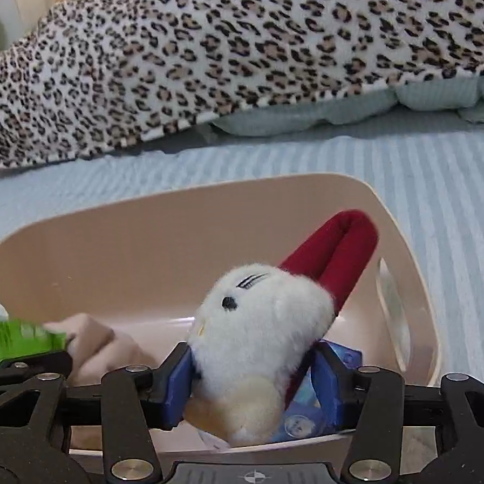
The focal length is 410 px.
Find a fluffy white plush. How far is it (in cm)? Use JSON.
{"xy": [260, 318], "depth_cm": 12.1}
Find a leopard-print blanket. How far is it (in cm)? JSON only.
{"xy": [260, 11], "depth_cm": 48.8}
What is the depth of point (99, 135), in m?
0.66
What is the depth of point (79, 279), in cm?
32.1
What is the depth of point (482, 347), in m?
0.25
